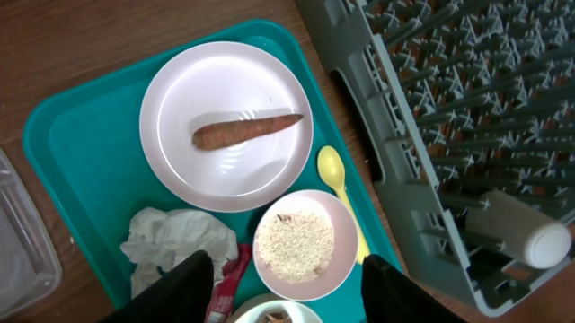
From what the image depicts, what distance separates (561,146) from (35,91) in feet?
2.222

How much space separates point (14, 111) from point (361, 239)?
400 mm

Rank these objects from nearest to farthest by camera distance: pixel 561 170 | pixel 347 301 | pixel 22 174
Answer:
pixel 22 174
pixel 347 301
pixel 561 170

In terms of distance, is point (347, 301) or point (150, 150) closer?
point (150, 150)

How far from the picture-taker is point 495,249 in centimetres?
33.1

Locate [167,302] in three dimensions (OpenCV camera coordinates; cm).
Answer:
(-2.6, 3.0, 6.3)

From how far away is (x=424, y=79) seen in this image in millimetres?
382

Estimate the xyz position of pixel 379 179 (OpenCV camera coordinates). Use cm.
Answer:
(11.6, 2.2, 37.0)

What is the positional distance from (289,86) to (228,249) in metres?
0.194

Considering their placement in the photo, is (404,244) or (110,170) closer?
(110,170)

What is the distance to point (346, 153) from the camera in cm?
36.0

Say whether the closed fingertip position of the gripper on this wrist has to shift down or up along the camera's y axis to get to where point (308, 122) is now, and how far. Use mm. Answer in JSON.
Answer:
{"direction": "up", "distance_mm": 81}

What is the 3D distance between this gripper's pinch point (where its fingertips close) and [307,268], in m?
0.262

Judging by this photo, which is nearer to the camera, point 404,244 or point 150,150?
point 150,150

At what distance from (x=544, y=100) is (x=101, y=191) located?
0.601 metres

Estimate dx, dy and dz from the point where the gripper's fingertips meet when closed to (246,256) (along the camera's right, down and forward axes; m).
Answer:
(-0.044, 0.067, 0.218)

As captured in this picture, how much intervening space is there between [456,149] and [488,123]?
0.069 metres

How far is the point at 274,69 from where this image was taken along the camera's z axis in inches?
13.12

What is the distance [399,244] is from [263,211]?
0.192 m

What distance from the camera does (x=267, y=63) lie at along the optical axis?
1.086 feet

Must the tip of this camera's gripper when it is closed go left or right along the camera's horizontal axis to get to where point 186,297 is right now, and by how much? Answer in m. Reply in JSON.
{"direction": "left", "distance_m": 0.025}

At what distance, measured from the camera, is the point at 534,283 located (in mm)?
323

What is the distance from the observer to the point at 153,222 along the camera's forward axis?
0.299 m

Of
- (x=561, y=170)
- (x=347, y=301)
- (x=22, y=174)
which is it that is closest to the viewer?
(x=22, y=174)

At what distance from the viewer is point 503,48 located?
0.418 meters

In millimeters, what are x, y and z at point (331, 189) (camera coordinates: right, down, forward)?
(54, 34, 365)

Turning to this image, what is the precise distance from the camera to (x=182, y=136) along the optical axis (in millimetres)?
320
